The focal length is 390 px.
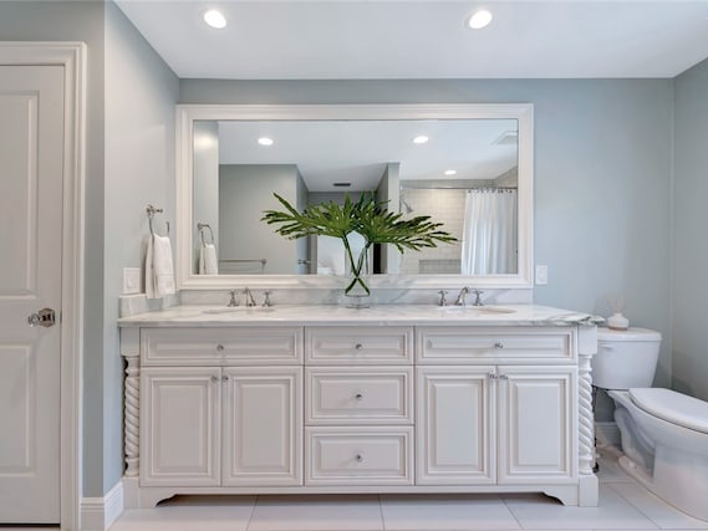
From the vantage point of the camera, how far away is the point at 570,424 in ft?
5.74

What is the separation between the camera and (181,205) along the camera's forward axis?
7.29ft

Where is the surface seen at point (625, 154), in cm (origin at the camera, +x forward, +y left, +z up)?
(235, -160, 65)

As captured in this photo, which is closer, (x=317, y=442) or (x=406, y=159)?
(x=317, y=442)

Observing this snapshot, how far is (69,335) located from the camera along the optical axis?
4.96ft

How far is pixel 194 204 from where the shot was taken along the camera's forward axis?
2253 mm

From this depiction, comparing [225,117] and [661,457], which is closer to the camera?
[661,457]

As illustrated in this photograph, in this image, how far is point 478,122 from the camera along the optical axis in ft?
7.61

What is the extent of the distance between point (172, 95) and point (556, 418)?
258cm

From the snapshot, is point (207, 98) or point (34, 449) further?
point (207, 98)

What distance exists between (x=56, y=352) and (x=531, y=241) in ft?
8.01

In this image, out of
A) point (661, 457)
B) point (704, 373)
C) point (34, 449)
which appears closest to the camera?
point (34, 449)

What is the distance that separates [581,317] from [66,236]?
222 cm

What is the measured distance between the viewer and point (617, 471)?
2.10 metres

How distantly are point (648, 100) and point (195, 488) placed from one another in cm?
321

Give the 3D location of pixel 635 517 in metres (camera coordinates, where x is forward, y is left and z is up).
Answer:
(1.70, -1.20, -1.08)

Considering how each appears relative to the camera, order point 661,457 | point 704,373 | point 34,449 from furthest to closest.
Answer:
1. point 704,373
2. point 661,457
3. point 34,449

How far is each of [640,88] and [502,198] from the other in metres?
1.03

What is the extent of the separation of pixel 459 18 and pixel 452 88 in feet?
1.82

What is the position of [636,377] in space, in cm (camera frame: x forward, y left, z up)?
(212, -150, -60)

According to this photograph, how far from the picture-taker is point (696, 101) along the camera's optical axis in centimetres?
222

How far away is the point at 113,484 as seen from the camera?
1.60 m

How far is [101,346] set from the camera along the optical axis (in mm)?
1537
